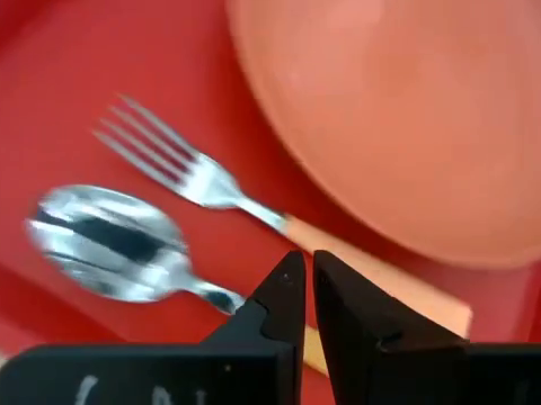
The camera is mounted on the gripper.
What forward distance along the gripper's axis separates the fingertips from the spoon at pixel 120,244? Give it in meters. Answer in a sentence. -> Depth-wise, along the approach, the spoon at pixel 120,244 lies in front of the fingers by 0.050 meters.
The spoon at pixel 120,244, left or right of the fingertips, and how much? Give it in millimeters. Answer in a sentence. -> The left/right gap between the gripper fingers and the spoon at pixel 120,244 measures 79 millimeters left.
